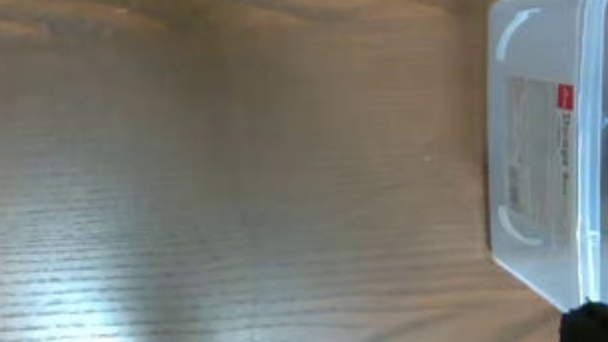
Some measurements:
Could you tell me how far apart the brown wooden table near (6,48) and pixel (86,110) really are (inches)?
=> 1.9 in.
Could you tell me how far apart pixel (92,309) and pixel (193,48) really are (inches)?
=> 5.9 in.
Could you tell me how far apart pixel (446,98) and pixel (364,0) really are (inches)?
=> 3.0 in.
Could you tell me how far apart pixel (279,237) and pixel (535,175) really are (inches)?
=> 5.7 in.
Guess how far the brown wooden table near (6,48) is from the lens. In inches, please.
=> 11.9 in.
